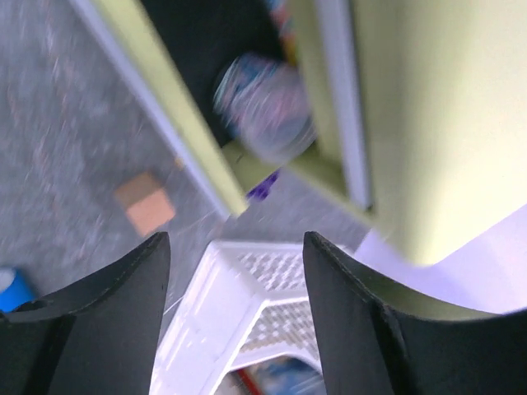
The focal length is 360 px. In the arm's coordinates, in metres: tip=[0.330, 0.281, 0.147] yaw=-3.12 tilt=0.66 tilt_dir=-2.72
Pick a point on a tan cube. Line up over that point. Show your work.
Tan cube: at (141, 195)
Where the gripper would land: (119, 122)
Error right in the image ≈ -0.002 m
Error up in the image ≈ -0.046 m
Image right, in the arm's axes = (cos(yaw), sin(yaw)) = (cos(-3.12), sin(-3.12)) = (-1.000, -0.022)
Image up, in the arm's axes = (-sin(yaw), cos(yaw)) = (0.022, -1.000)
Move = error right × image right + error up × image up = -0.002 × (-1.000, -0.022) + (-0.046) × (0.022, -1.000) = (0.001, 0.046) m
New position = tip + move = (0.330, 0.281) + (0.001, 0.046) = (0.331, 0.327) m
Length of the move = √(0.001² + 0.046²) = 0.046 m
Lined up before the move (within 0.02 m)? 0.046 ≥ 0.02, so no
